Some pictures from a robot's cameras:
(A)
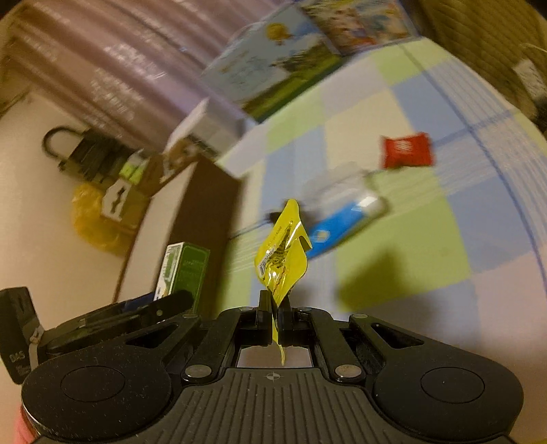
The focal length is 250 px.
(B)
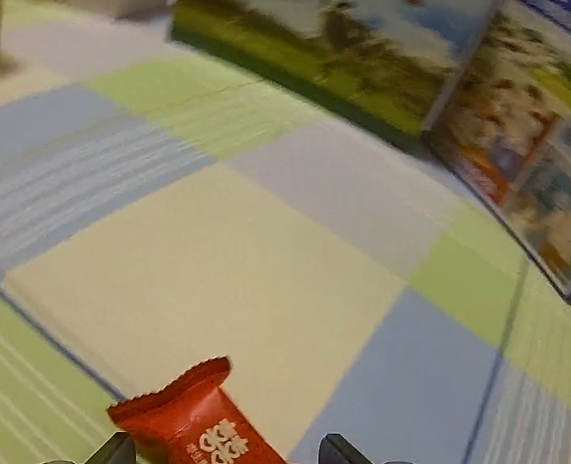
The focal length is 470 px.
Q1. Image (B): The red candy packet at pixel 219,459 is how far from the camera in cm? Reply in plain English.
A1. About 14.0 centimeters.

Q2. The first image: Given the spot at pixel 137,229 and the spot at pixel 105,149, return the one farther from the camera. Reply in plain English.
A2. I think the spot at pixel 105,149.

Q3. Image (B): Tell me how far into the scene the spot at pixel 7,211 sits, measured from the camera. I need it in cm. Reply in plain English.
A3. Depth: 21.6 centimeters.

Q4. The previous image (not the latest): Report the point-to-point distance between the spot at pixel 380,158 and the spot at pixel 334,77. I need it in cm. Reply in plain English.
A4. It comes to 31.0 centimeters.

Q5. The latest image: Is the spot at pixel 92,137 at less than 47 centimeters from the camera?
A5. yes

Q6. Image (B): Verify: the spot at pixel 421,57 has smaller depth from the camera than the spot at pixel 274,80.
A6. yes

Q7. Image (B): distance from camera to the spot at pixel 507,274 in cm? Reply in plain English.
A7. I'd say 35.4 centimeters.

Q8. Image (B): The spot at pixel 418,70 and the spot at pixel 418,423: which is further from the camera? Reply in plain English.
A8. The spot at pixel 418,70, by depth.

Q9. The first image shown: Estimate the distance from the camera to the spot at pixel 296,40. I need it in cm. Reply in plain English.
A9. The spot at pixel 296,40 sits about 44.2 centimeters away.

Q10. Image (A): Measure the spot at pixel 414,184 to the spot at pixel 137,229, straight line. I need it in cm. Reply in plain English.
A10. Around 59.5 centimeters.

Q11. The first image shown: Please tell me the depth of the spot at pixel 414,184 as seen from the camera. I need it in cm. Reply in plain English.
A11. 27.3 centimeters, roughly.

